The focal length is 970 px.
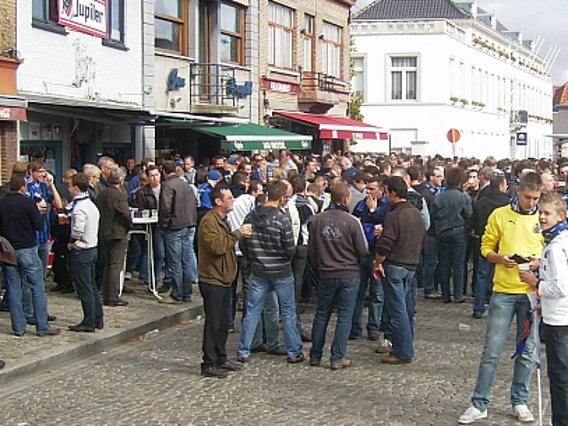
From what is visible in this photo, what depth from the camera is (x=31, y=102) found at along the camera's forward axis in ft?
54.6

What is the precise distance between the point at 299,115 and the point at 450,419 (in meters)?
23.6

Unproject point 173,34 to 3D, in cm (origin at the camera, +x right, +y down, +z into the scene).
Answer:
(-271, -443, 2446)

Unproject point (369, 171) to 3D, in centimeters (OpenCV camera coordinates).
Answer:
(119, -59, 1355)

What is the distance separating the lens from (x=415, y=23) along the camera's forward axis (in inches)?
2003

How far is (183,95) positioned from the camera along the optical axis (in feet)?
80.1

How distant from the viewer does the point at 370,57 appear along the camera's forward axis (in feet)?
170

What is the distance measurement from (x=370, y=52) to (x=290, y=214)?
41.8m

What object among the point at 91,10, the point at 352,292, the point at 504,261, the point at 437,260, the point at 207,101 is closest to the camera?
the point at 504,261

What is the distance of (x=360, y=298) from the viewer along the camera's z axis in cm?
1159

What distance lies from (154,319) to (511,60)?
5923cm

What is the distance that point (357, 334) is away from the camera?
11.7m

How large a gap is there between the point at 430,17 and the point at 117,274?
4521 centimetres

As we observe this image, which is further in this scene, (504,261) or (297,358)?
(297,358)

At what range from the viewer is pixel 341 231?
985 centimetres

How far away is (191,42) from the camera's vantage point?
978 inches

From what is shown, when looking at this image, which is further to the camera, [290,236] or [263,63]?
[263,63]

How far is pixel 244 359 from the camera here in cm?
1034

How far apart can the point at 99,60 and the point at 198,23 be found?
18.9 ft

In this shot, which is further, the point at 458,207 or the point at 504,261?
the point at 458,207

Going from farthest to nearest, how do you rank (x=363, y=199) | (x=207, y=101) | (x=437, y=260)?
(x=207, y=101) → (x=437, y=260) → (x=363, y=199)

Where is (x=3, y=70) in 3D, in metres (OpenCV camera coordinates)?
(-4.51, -2.30, 16.18)

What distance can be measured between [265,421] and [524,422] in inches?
81.2
